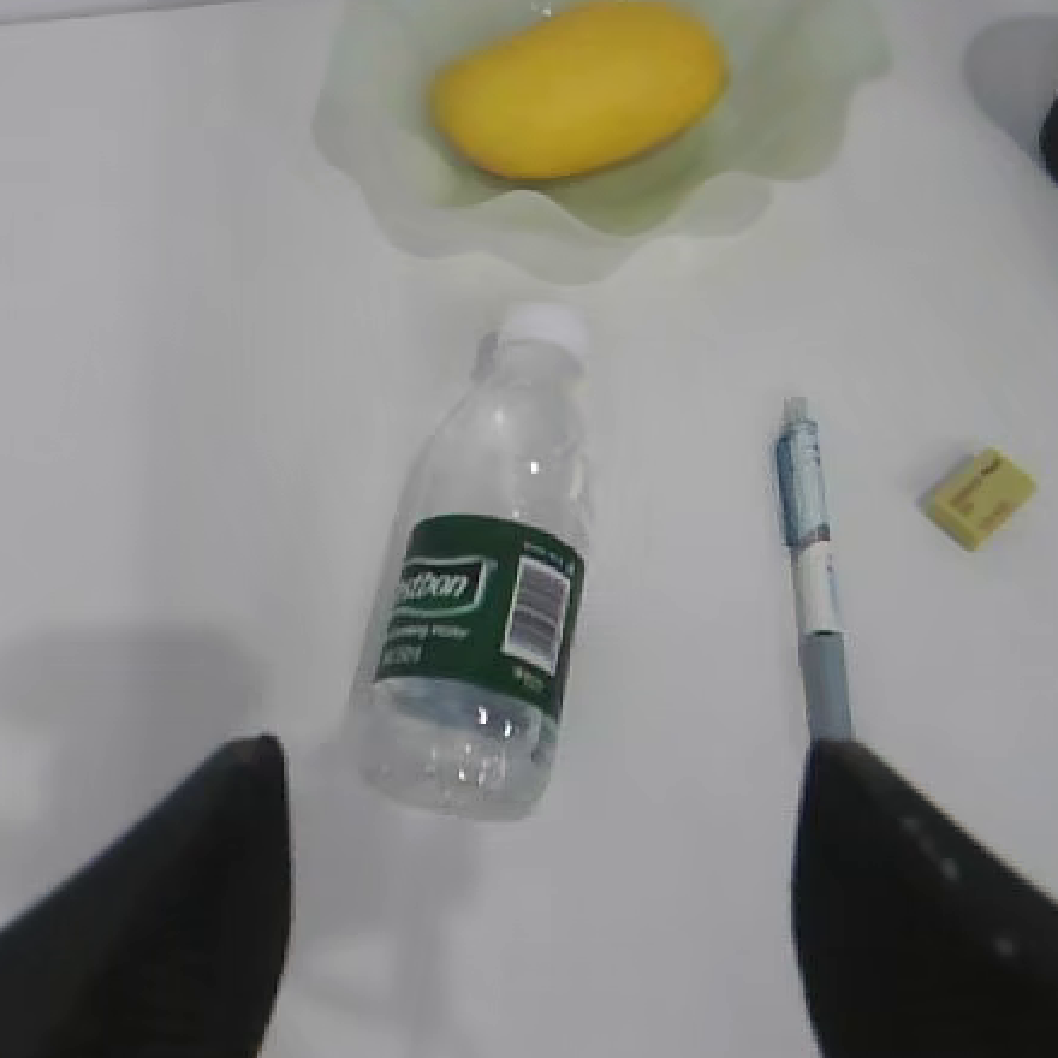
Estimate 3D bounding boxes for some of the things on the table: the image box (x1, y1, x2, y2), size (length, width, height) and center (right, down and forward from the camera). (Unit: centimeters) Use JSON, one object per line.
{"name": "clear plastic water bottle", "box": [351, 303, 592, 820], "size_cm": [17.0, 6.1, 5.5], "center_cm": [-1.1, 0.4, 38.4]}

